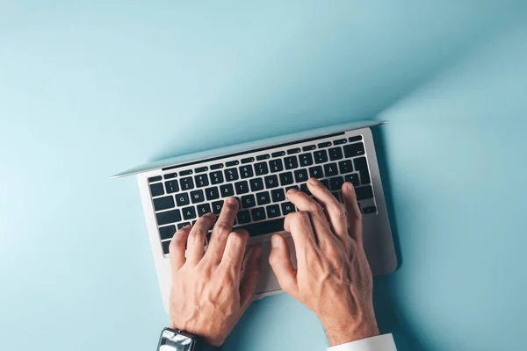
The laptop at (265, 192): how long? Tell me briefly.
That's around 11.7 inches.
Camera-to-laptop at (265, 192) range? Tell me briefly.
36.6 inches from the camera.
